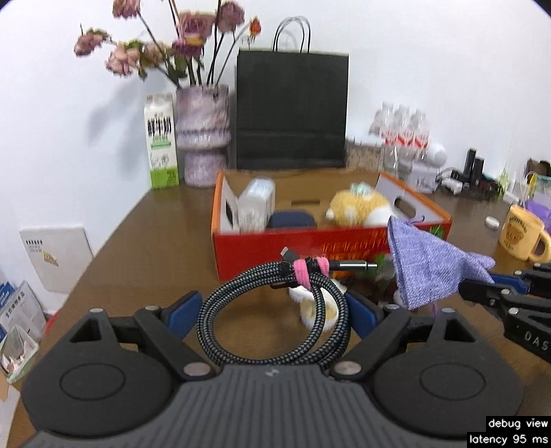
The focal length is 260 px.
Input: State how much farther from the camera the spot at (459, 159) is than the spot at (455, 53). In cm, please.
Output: 19.2
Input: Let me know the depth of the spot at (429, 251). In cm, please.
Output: 17.8
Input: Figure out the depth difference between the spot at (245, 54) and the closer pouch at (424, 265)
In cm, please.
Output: 29.3
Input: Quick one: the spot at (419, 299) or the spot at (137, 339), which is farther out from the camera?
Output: spot at (419, 299)
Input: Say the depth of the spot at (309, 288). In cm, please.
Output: 15.7
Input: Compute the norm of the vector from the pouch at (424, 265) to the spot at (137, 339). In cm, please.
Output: 19.5
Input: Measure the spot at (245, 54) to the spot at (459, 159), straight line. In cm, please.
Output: 79.3
